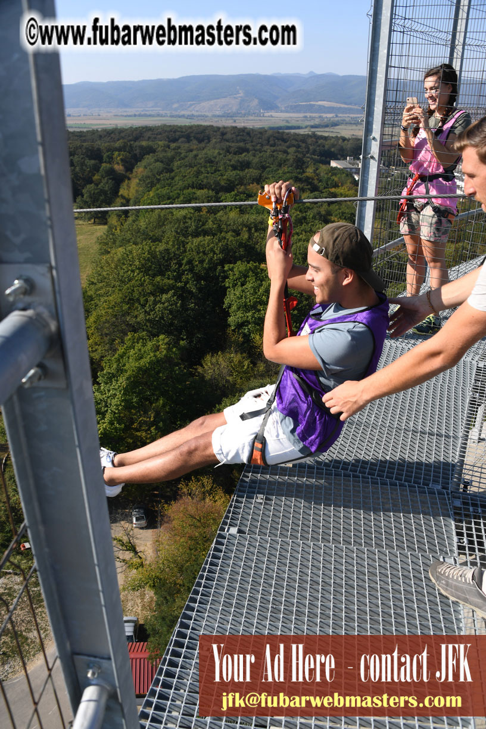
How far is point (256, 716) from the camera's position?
2619 millimetres

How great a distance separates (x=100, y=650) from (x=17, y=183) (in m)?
0.93

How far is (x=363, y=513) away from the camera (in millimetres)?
3850

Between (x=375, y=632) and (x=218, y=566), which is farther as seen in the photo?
(x=218, y=566)

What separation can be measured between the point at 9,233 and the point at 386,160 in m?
5.49

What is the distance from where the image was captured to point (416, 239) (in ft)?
18.7

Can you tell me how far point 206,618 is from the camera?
313 cm

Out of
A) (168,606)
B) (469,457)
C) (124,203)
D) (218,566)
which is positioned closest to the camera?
(218,566)

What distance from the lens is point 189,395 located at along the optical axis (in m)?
26.5

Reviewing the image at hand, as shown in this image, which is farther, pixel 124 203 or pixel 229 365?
pixel 124 203

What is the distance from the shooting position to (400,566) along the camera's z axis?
3.42m

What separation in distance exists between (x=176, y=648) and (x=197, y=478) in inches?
796

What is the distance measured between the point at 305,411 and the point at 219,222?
39476 mm

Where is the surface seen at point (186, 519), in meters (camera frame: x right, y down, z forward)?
(-1.91, 5.26, 19.44)

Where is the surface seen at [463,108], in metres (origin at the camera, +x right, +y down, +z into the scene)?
(2.14, -2.48, 5.57)

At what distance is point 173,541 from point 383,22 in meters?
18.0

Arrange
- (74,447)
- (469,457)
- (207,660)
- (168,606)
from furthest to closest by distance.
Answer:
(168,606) → (469,457) → (207,660) → (74,447)

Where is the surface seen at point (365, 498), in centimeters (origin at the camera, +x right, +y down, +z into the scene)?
(86, 93, 399)

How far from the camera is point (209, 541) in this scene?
18.3 metres

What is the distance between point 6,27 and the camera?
793 millimetres

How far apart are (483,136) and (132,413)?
885 inches

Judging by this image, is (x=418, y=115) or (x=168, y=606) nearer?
(x=418, y=115)

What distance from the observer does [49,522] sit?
1099 mm
